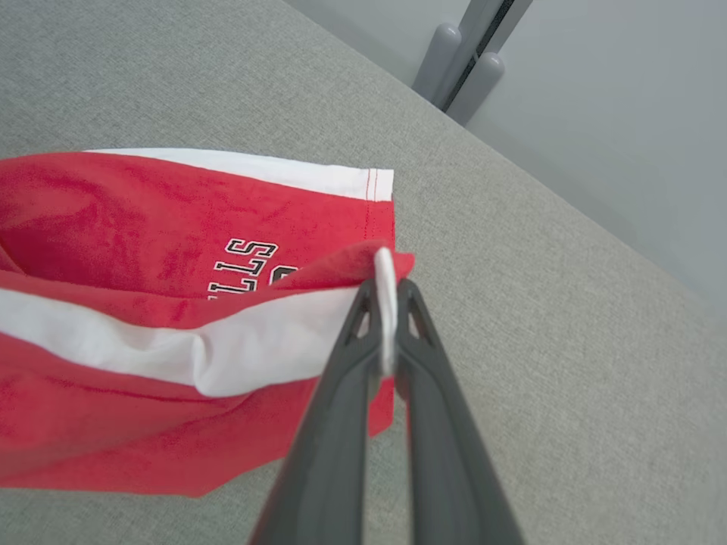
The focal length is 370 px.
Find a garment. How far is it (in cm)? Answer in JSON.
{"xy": [136, 277], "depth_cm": 19.1}
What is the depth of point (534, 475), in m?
0.220
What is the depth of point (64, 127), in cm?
20.8
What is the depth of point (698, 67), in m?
0.371
